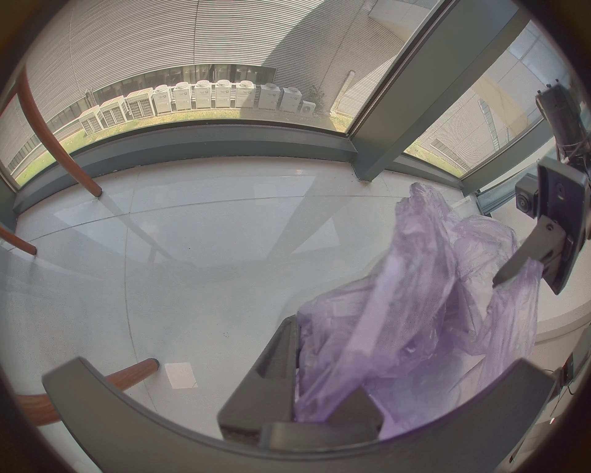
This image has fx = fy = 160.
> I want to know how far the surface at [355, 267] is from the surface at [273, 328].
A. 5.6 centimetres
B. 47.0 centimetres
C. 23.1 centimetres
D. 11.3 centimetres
C
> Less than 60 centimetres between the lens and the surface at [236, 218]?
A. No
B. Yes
B
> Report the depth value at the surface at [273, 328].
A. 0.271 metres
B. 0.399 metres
A
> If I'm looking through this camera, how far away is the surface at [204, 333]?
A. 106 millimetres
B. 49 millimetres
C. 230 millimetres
C
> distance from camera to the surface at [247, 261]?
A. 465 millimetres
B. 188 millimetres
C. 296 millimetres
C
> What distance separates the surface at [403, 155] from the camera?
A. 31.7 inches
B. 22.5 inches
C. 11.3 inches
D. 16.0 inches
B
